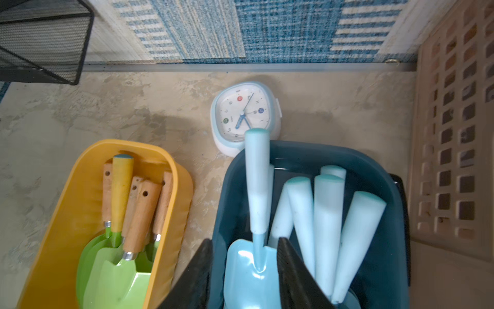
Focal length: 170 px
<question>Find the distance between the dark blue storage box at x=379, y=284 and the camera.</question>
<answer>roughly 157 mm</answer>
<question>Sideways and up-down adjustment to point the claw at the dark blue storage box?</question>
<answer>123 mm right and 82 mm down</answer>
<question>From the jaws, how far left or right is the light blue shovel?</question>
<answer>6 mm right</answer>
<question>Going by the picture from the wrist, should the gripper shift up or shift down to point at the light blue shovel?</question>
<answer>down</answer>
